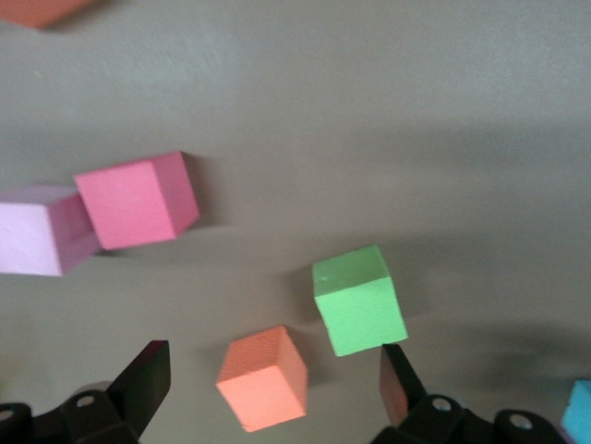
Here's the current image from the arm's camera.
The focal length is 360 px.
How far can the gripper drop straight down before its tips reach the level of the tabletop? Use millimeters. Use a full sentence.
To bring its tips level with the tabletop, the hand must descend 171 mm.

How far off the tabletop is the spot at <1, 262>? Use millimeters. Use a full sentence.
Measured up from the tabletop, the spot at <1, 262> is at 59 mm.

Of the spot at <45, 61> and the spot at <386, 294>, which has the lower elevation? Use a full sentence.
The one that's lower is the spot at <45, 61>.

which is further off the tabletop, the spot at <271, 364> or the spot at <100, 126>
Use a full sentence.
Of the spot at <271, 364> and the spot at <100, 126>, the spot at <271, 364> is higher.

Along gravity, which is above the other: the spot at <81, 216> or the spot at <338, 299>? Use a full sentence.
The one that's higher is the spot at <338, 299>.

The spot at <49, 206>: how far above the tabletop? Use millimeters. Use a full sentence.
Relative to the tabletop, the height of the spot at <49, 206> is 54 mm.

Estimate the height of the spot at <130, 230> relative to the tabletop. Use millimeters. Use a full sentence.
Measured up from the tabletop, the spot at <130, 230> is at 59 mm.

